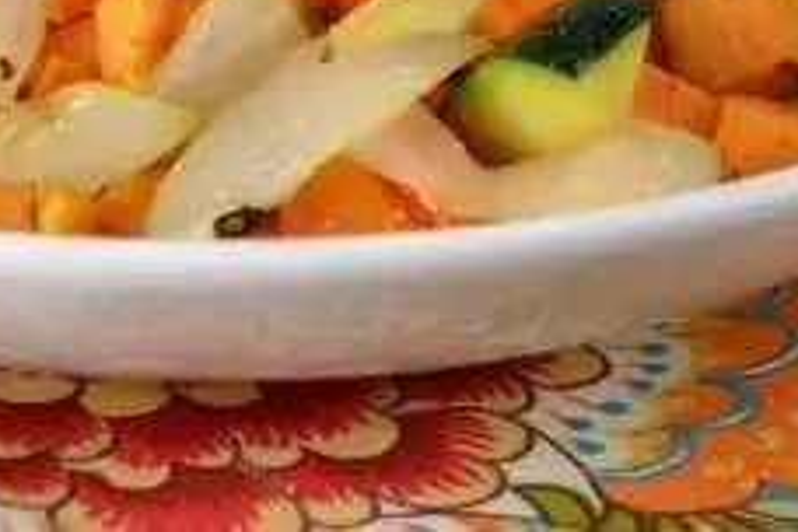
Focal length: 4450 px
Q: How far does the camera sit from the green zucchini piece @ <558, 78>, in millimeters?
A: 581
